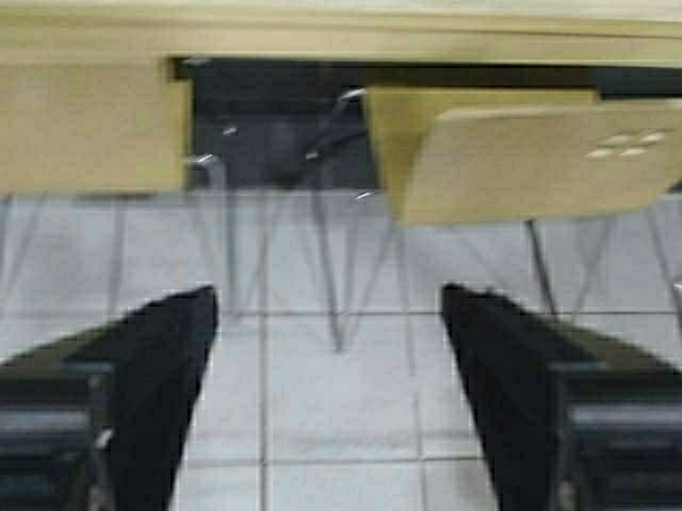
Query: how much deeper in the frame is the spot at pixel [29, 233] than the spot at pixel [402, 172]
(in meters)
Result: 0.32
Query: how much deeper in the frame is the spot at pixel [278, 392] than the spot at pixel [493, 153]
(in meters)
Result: 0.56
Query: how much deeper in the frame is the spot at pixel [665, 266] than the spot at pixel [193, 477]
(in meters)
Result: 0.21
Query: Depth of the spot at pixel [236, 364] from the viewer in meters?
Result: 1.29
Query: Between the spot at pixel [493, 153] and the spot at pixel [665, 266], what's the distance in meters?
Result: 0.86
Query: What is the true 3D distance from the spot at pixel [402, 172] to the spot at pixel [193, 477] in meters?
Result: 0.63
